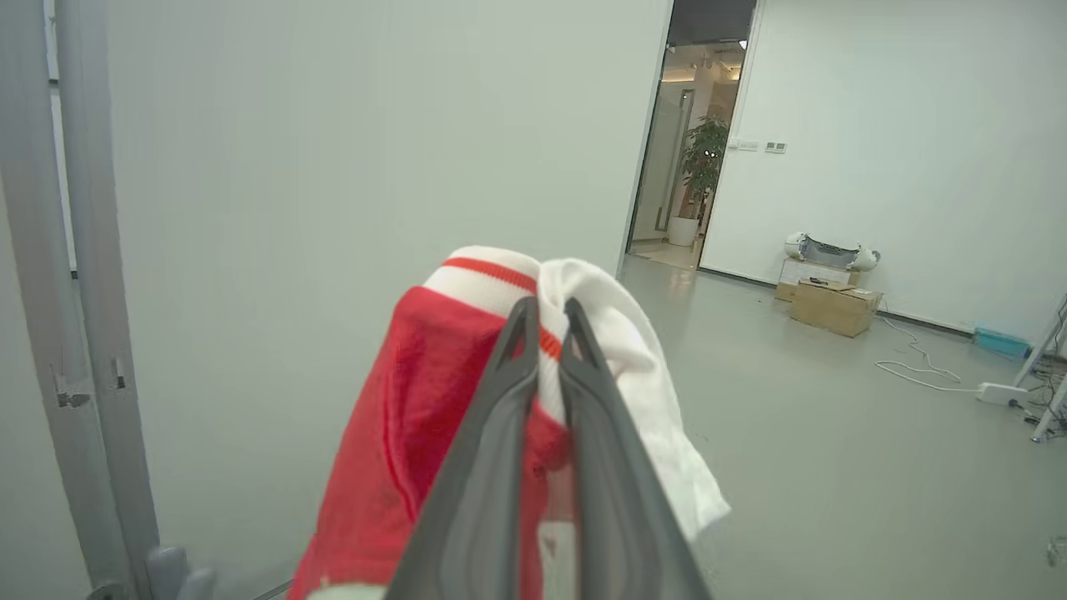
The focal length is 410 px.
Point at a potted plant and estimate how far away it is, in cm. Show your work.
Pixel: (702, 157)
Endpoints: (684, 245), (711, 118)
Span in the image = sqrt((711 - 684)^2 + (245 - 118)^2) = 130 px
Real span: about 134.2 cm
Distance from the camera = focal length * real span / span in the image = 410 * 134.2 / 130 = 423.2 cm
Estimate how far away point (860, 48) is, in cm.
294.6
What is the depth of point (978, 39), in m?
2.516
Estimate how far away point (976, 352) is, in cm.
256.6
